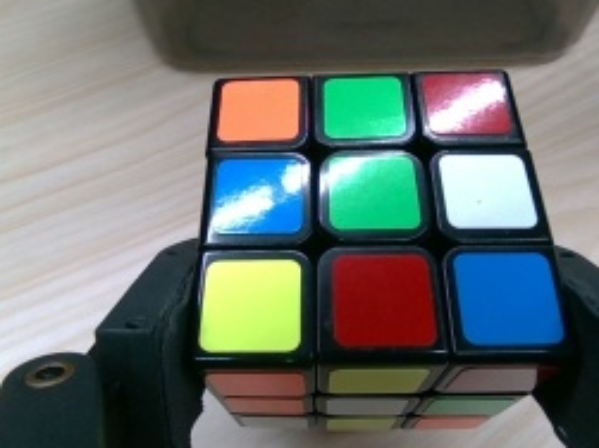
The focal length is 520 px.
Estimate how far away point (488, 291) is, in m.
0.074
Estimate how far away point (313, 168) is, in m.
0.087
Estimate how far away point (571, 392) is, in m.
0.076
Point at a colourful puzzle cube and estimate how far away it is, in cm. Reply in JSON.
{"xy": [380, 320], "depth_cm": 7.2}
